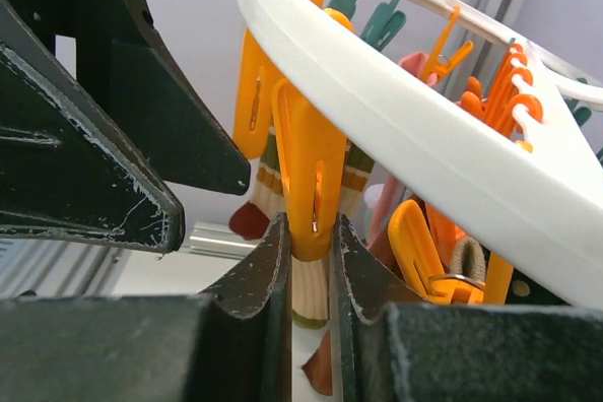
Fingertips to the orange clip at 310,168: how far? 0.04 m
